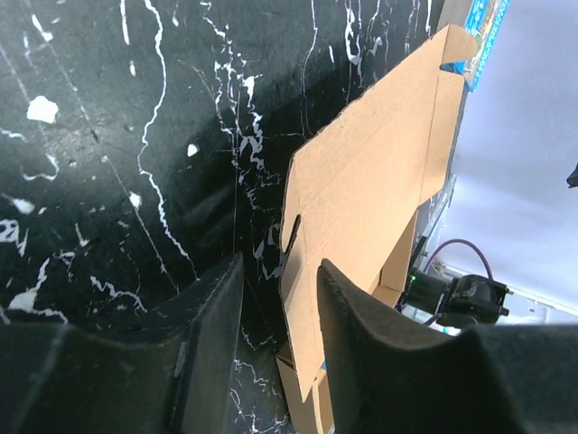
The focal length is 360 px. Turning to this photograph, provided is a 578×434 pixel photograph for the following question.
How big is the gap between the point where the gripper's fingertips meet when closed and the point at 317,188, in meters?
0.036

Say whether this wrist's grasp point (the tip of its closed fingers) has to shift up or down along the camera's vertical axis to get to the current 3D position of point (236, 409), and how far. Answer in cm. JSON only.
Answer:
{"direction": "down", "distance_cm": 9.9}

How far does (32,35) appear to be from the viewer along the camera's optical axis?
0.076 m

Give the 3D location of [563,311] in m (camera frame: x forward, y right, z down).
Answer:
(0.806, 0.647, 0.212)

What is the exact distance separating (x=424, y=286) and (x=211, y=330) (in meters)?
0.566

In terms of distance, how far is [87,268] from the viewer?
10.4cm

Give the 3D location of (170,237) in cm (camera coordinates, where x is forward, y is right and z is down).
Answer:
(12.8, -4.1, 0.6)

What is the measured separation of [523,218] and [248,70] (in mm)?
788

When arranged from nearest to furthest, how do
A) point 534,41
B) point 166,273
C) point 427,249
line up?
1. point 166,273
2. point 534,41
3. point 427,249

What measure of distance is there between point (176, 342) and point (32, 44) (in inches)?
2.82

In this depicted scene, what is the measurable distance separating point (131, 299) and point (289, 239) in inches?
2.38

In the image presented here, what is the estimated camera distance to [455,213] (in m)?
0.818

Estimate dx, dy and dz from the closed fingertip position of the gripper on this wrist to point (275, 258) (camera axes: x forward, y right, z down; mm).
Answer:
(51, -2, 3)

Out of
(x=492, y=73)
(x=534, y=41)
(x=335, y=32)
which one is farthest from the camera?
(x=492, y=73)

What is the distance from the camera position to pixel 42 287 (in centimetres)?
9.5

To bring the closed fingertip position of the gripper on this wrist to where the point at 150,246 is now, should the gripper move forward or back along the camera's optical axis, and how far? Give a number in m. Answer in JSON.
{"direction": "back", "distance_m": 0.027}

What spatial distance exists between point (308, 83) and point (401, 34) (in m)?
0.130

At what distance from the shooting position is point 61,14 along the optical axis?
79 millimetres

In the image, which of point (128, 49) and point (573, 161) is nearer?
point (128, 49)

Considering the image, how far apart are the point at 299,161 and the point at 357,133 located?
0.049 metres

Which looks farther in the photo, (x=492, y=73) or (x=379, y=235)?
(x=492, y=73)

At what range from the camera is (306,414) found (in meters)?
0.276

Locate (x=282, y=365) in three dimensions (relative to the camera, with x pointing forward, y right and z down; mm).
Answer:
(248, 0, 103)

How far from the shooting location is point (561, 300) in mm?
797

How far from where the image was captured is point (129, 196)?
10.9 centimetres

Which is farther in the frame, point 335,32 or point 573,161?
point 573,161

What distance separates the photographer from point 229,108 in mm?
134
